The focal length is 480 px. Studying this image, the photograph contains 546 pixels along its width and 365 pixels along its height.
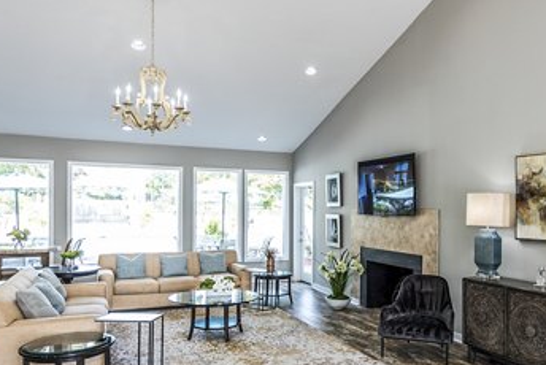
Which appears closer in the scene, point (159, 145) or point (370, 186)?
point (370, 186)

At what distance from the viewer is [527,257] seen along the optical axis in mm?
4497

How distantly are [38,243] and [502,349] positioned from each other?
749 centimetres

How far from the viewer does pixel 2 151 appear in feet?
28.1

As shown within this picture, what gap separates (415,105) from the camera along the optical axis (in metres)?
6.20

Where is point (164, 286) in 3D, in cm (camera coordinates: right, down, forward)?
(-160, 157, 741)

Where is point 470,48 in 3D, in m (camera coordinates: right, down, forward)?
(2.20, -1.48, 5.27)

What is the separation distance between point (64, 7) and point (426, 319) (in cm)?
493

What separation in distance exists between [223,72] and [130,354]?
3782 millimetres

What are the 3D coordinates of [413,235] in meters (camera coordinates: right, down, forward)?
(1.86, 0.70, 6.18)

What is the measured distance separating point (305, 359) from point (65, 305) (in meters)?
2.71

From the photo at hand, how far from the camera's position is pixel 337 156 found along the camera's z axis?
8214 mm

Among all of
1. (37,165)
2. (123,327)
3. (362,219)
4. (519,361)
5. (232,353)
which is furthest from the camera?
(37,165)

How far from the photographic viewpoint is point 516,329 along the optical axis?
401 centimetres

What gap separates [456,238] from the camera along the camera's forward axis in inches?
214

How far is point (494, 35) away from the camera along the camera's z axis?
4952 mm

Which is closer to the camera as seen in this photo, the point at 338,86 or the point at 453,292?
the point at 453,292

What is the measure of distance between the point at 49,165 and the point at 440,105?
6.59 metres

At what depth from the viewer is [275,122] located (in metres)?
8.60

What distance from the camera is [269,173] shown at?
399 inches

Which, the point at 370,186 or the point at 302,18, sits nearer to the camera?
the point at 302,18

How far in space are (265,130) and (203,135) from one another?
112 centimetres

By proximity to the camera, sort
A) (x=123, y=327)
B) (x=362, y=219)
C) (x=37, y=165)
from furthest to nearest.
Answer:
(x=37, y=165) → (x=362, y=219) → (x=123, y=327)
